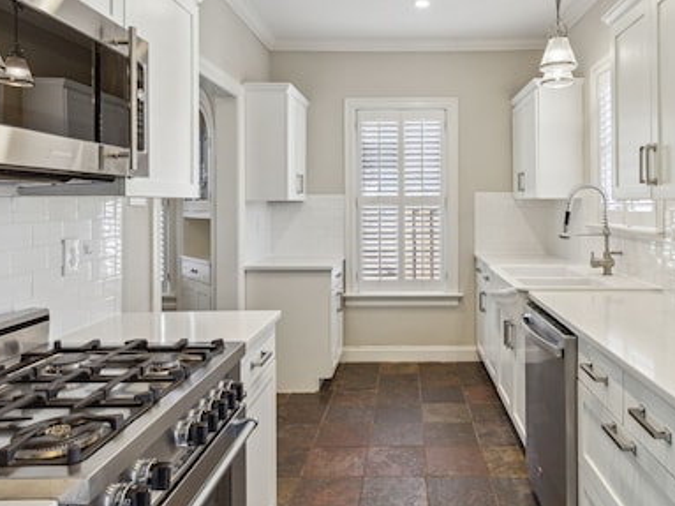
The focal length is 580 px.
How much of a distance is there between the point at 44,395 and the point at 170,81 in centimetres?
112

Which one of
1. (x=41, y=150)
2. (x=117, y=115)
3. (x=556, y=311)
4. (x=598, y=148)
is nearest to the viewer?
(x=41, y=150)

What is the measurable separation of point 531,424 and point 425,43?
326 centimetres

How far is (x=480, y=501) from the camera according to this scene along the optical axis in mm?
2677

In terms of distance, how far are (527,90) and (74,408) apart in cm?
360

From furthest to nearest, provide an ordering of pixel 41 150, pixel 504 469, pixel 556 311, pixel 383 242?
1. pixel 383 242
2. pixel 504 469
3. pixel 556 311
4. pixel 41 150

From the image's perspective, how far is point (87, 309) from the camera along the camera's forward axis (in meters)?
2.24

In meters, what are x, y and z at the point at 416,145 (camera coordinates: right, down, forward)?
(0.68, -0.92, 4.81)

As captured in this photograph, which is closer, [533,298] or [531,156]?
[533,298]

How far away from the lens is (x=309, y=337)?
4.23 meters

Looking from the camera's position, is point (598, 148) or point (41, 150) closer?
point (41, 150)

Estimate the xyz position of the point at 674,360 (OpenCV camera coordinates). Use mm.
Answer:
(915, 293, 1498)

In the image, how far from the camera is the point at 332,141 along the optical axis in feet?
16.1

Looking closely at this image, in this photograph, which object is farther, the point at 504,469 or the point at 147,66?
the point at 504,469

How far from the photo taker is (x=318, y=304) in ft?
13.8

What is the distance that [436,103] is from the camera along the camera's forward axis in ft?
15.5

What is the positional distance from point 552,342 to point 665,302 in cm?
64

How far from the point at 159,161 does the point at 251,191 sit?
230 cm

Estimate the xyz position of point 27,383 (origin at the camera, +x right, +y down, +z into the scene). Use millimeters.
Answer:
(-759, 316, 1555)

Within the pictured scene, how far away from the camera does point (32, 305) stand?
193 centimetres

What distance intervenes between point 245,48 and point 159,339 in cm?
278

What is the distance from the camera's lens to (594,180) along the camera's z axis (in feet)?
11.8

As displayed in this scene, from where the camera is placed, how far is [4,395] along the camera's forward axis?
145 cm
